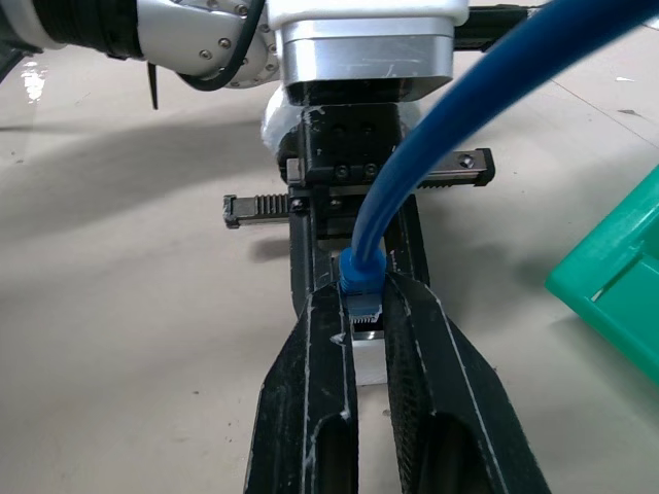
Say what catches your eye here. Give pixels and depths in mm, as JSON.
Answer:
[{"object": "bin", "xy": [618, 293], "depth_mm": 123}]

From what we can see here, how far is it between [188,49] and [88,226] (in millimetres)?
98

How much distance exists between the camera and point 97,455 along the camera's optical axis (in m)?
0.125

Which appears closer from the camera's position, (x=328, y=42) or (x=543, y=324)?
(x=328, y=42)

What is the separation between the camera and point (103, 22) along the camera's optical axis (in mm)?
182

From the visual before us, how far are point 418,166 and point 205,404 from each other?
11.2 centimetres

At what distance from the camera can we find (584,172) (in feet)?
0.655

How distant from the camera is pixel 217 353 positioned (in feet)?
0.475

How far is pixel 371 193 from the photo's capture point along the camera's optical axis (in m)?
0.067

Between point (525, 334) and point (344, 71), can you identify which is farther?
point (525, 334)

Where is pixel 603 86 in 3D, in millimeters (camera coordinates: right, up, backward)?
(175, 100, -251)

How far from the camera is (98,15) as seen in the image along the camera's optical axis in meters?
0.180

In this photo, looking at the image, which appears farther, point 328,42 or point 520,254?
point 520,254

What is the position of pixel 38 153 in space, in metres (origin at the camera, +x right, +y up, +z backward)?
(-0.172, 0.056, -0.242)

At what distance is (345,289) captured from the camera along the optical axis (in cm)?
8.9

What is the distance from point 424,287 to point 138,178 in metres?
0.187

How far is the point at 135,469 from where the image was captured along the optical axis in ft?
0.400

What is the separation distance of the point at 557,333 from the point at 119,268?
17.6cm
